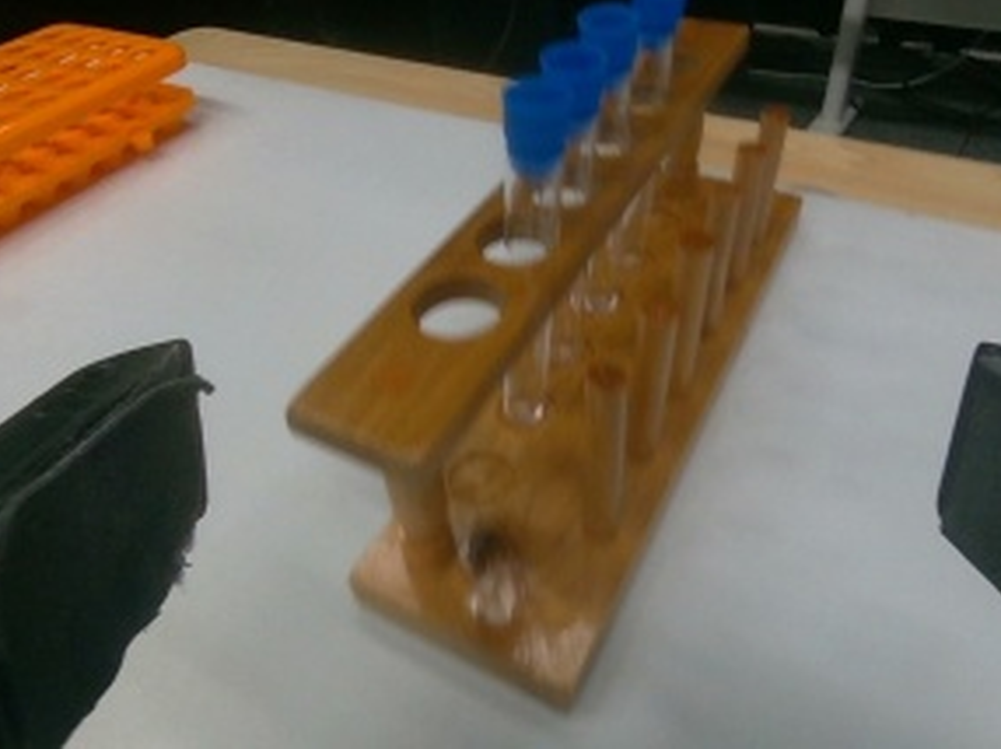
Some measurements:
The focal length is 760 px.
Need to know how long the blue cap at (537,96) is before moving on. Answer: 0.021 m
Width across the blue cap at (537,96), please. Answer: 0.014 m
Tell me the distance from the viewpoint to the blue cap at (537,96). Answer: 0.175 m
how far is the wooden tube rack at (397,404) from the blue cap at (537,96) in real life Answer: 0.077 m
